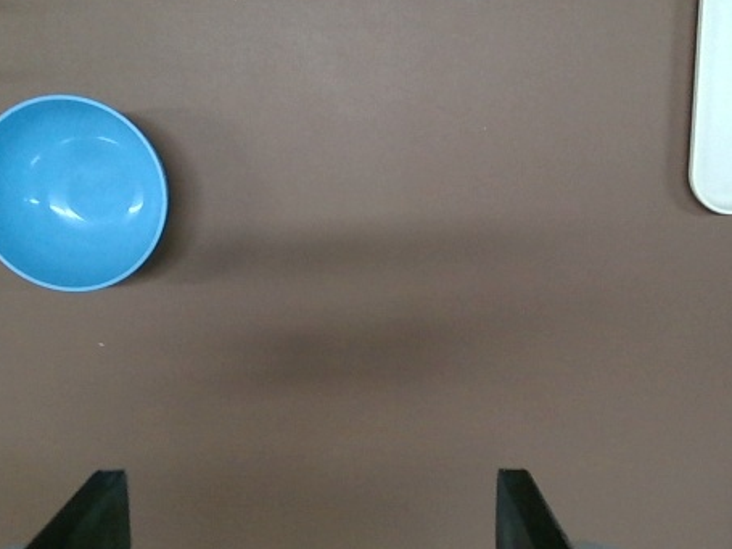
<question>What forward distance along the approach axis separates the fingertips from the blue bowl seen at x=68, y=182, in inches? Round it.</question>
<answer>12 in more.</answer>
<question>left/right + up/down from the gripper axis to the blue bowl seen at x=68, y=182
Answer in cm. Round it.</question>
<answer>You'd move 20 cm left and 8 cm up.</answer>
